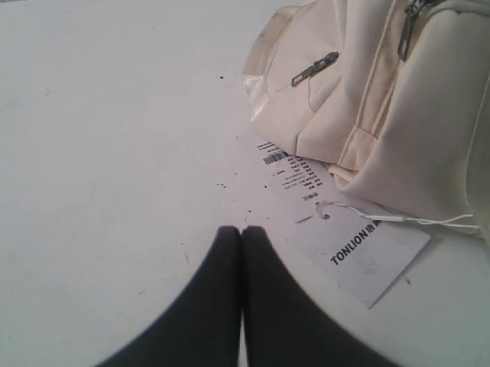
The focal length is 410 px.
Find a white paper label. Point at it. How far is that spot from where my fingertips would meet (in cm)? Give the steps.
Where the fingertips would meet: pixel (240, 256), depth ≈ 12.0 cm
White paper label: pixel (364, 252), depth ≈ 25.3 cm
Forward = object depth - fingertip depth = 25.3 - 12.0 = 13.3 cm
Right of the fingertips ≈ 7.7 cm
Down from the fingertips ≈ 3.3 cm
Total distance = sqrt(forward^2 + right^2 + down^2) = sqrt(13.3^2 + 7.7^2 + 3.3^2) = 15.7 cm
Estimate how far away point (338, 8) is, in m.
0.233
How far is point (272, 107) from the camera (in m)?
0.314
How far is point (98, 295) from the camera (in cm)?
24.6
